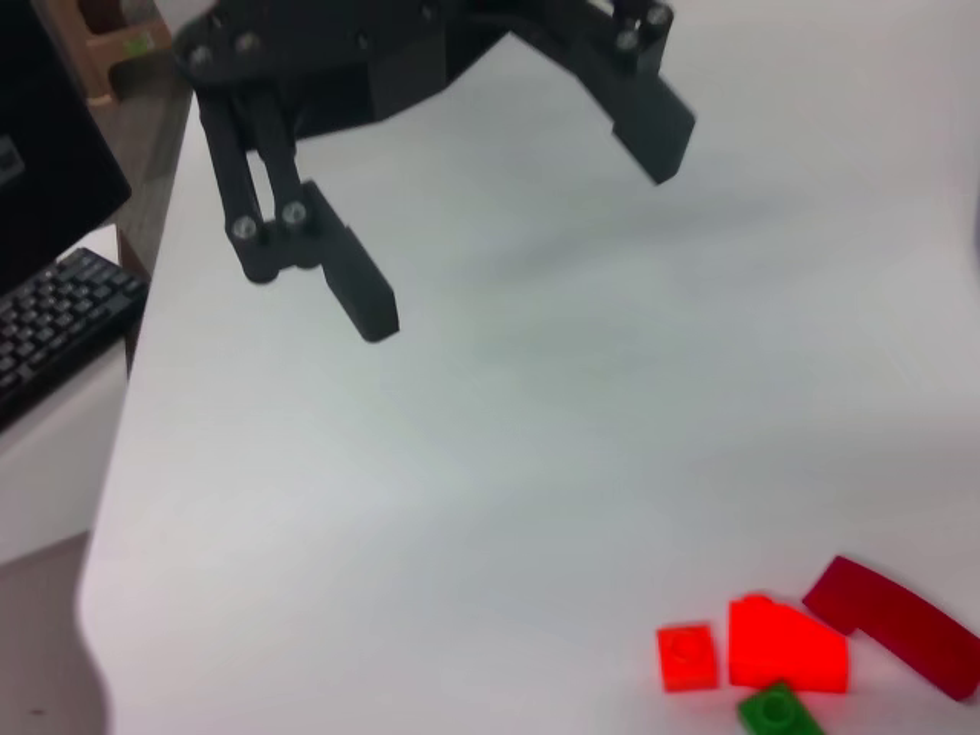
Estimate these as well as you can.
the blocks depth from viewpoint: 0.258 meters
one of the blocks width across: 0.021 meters
